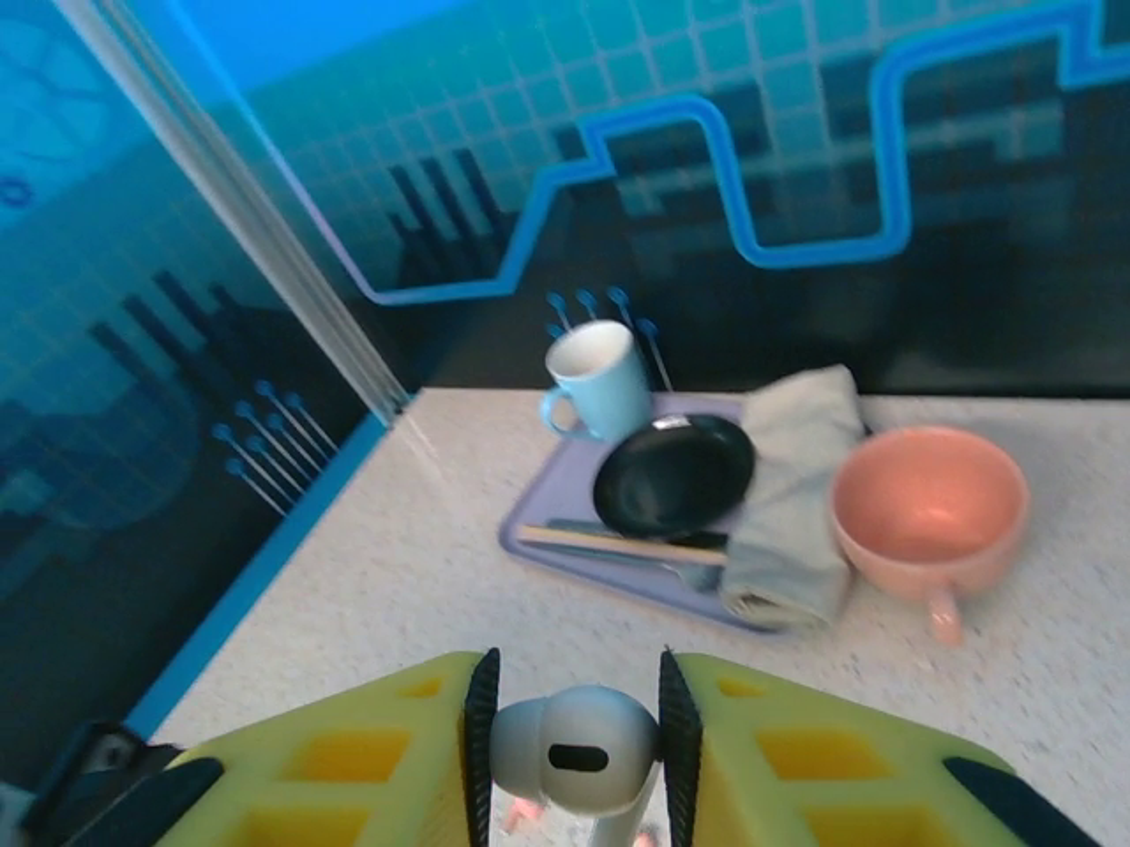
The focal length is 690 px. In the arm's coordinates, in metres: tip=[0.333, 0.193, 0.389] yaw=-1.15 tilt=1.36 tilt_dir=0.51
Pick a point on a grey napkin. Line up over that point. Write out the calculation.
Grey napkin: at (786, 577)
Spot straight below the gripper: (577, 687)
Gap right in the image: about 0.025 m
Gap up in the image: about 0.247 m
Image right, in the arm's axes = (cos(yaw), sin(yaw)) = (cos(-1.15), sin(-1.15)) = (0.408, -0.913)
Image up, in the arm's axes = (-sin(yaw), cos(yaw)) = (0.913, 0.408)
Move = gap right * image right + gap up * image up = 0.025 * (0.408, -0.913) + 0.247 * (0.913, 0.408) = (0.236, 0.078) m
New position = tip + move = (0.333, 0.193) + (0.236, 0.078) = (0.569, 0.271) m
Distance to move = sqrt(0.236^2 + 0.078^2) = 0.249 m
Lined up before the move (within 0.02 m)? 0.249 >= 0.02, so no
